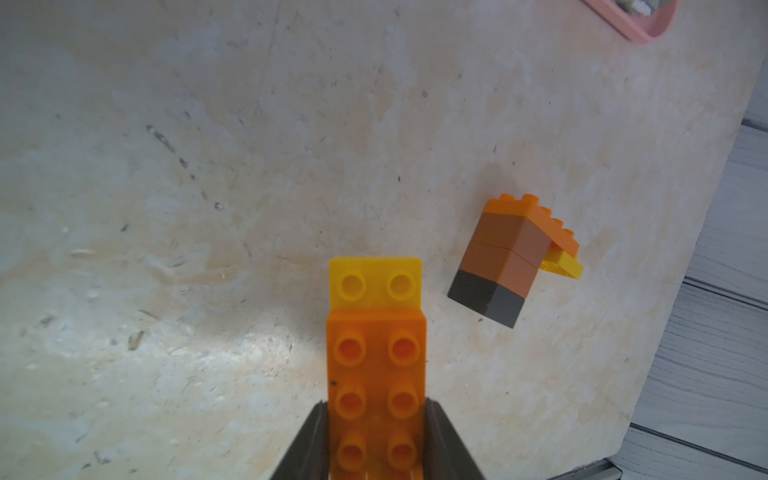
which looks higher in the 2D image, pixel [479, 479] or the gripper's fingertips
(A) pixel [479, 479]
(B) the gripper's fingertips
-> B
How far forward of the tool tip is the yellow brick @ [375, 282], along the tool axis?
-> 7 mm
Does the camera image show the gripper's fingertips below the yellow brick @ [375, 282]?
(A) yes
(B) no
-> A
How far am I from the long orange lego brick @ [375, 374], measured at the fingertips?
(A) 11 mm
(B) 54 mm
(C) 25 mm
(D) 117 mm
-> C
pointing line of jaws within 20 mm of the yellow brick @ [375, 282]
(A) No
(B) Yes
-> A
